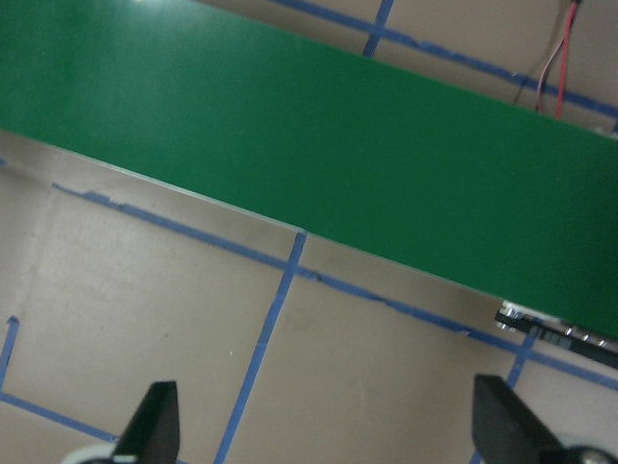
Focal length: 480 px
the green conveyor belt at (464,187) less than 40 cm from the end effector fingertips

Yes.

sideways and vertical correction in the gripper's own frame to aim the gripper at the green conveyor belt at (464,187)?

Right: 12.5 cm / up: 5.9 cm.

